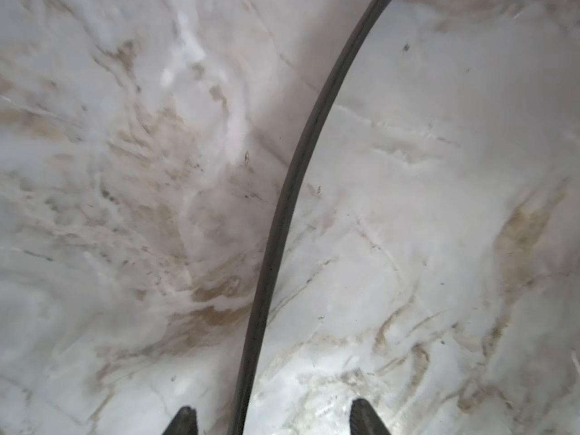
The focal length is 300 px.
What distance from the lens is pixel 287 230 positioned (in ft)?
0.453

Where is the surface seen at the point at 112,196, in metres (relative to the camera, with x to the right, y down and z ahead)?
(-0.076, -0.008, 0.125)

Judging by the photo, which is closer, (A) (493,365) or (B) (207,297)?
(B) (207,297)

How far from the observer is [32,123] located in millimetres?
121

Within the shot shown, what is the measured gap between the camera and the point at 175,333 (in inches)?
4.86

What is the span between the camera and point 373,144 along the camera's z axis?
0.495 ft

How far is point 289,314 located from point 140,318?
0.065 m

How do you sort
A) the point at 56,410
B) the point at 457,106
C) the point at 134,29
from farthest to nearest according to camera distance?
1. the point at 457,106
2. the point at 134,29
3. the point at 56,410

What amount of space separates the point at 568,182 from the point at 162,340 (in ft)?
0.689

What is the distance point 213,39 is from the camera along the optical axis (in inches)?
5.55

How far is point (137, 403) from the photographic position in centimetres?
11.7

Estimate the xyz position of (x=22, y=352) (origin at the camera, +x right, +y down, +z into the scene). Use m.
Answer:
(-0.110, 0.052, 0.110)

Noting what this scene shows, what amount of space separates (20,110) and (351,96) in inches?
5.64

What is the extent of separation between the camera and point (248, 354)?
129 mm

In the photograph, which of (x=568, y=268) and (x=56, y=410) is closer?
(x=56, y=410)

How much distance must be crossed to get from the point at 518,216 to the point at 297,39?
0.440ft

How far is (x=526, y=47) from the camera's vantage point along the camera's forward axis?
0.173 meters

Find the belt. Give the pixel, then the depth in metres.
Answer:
(285, 201), 0.139 metres
